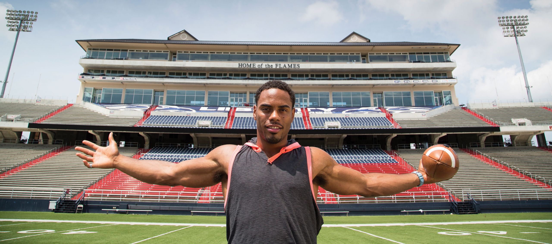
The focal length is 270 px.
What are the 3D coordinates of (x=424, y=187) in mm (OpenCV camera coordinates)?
(11973, 5328, 21797)

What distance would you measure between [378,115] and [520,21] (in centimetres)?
2812

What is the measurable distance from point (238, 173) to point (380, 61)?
41629 millimetres

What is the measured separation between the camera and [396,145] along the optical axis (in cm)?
3241

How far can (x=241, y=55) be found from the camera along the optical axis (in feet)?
130

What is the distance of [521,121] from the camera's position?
97.8 feet

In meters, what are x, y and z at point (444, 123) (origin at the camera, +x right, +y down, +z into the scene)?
(19.20, 0.21, 30.67)

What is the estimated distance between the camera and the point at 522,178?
22.4 metres

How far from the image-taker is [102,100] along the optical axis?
3694 centimetres

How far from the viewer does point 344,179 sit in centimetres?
241

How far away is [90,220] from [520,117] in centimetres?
4246

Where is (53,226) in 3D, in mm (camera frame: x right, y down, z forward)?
(-8851, 4170, 10734)

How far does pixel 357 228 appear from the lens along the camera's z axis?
11789 millimetres

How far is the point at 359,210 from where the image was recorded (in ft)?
58.0

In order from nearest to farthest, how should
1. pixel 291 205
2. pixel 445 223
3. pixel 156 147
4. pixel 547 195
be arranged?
pixel 291 205
pixel 445 223
pixel 547 195
pixel 156 147

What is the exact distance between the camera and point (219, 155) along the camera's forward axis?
2332mm

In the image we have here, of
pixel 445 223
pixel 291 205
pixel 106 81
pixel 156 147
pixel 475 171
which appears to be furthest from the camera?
pixel 106 81

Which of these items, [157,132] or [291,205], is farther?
[157,132]

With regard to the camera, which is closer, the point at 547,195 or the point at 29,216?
the point at 29,216

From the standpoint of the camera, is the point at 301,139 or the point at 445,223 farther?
the point at 301,139

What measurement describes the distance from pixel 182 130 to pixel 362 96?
985 inches

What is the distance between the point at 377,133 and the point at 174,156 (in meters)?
21.3

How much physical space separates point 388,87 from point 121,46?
127 ft
